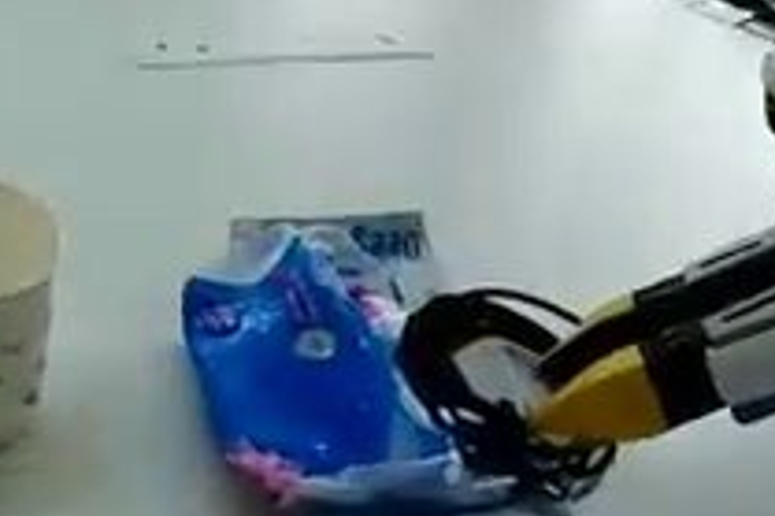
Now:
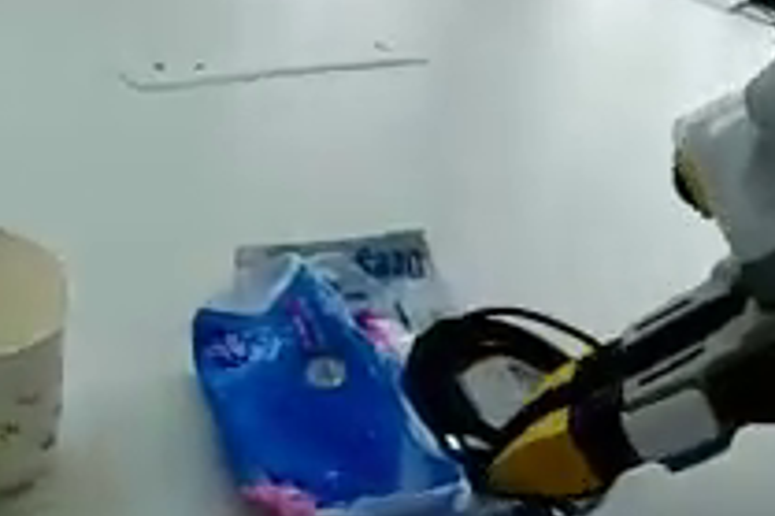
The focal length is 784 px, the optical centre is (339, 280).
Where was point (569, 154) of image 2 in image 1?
[569, 150]
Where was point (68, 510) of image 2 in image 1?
[49, 472]
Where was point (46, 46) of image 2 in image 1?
[49, 23]
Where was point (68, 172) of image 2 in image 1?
[65, 143]
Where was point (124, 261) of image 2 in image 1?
[117, 231]
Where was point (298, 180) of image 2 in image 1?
[296, 161]
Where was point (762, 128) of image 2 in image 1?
moved
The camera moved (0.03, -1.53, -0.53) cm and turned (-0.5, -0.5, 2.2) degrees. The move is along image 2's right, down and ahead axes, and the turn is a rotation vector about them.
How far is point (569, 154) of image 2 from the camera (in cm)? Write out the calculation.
Same point in image 1: (569, 150)
Lens distortion: too large to triangulate
Depth by eye ≈ 61.3 cm
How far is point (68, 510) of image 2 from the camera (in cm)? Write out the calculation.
Same point in image 1: (49, 472)
Lens distortion: too large to triangulate
Depth by eye ≈ 27.7 cm
